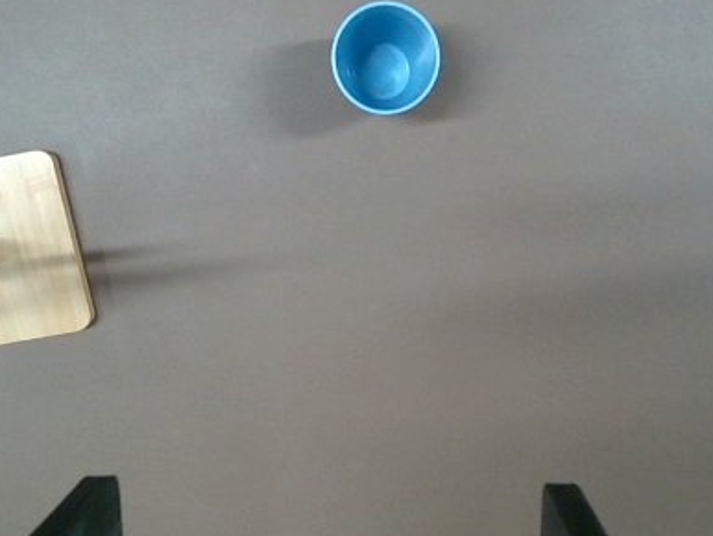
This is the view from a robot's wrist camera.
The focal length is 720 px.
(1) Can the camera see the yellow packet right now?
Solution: nope
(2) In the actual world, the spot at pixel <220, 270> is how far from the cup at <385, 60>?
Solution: 234 mm
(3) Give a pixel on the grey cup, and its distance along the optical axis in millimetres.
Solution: grey cup not visible
